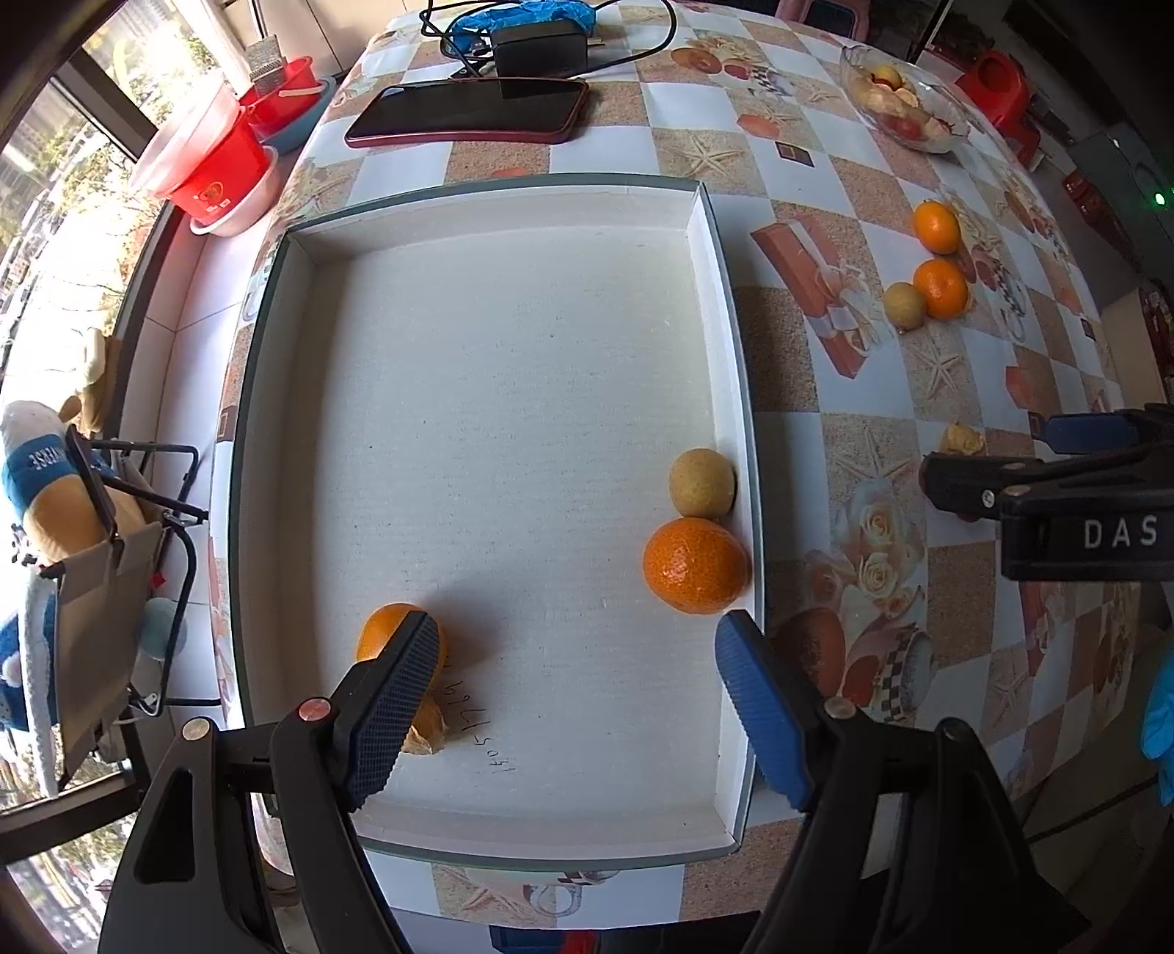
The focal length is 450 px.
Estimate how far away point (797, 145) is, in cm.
20.5
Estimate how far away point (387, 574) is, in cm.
17.8
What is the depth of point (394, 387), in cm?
18.8
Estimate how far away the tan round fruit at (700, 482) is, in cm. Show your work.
Actual size ≈ 2.6 cm
Endpoints: (668, 479), (736, 487)
Apparent size = √((736 - 668)² + (487 - 479)²) = 68 px
Distance = focal length · actual size / apparent size = 450 · 2.6 / 68 = 17.2 cm
